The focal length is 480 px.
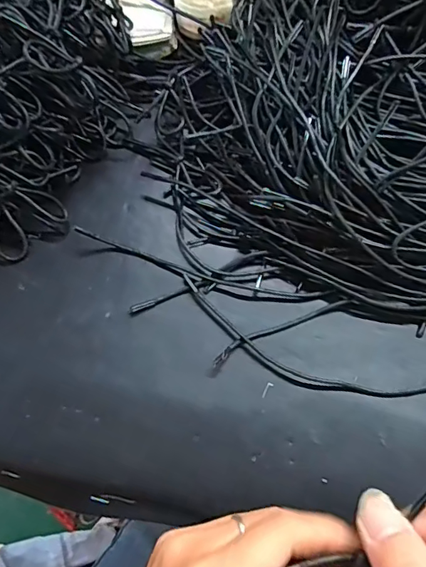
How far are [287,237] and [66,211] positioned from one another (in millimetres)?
145

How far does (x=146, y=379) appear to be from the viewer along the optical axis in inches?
11.10

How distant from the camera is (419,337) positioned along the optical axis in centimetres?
29.4

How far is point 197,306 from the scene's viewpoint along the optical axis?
29.9cm

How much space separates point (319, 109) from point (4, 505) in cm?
97.0

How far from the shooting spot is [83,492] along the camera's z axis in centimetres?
27.0

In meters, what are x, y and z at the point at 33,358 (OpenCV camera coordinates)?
(-0.106, 0.045, 0.285)

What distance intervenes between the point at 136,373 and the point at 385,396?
148 millimetres

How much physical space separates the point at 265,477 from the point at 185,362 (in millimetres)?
79

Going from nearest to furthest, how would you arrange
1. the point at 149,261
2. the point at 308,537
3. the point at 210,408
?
the point at 308,537 < the point at 210,408 < the point at 149,261

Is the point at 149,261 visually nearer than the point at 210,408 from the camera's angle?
No

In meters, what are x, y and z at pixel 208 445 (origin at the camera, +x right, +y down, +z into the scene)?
(-0.003, 0.091, 0.268)

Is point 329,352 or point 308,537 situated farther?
point 329,352

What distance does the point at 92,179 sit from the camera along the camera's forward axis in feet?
1.081

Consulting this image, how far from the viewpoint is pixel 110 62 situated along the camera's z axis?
33.6 cm

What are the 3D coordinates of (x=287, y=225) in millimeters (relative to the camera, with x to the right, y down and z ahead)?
(47, -37, 299)

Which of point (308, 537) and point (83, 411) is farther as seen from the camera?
point (83, 411)

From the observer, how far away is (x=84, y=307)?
0.298 m

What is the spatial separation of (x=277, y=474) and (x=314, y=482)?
2.1 centimetres

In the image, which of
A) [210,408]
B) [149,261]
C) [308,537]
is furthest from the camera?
[149,261]

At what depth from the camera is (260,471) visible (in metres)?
0.266

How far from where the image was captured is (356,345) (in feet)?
0.959

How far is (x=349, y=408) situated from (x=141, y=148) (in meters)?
0.219
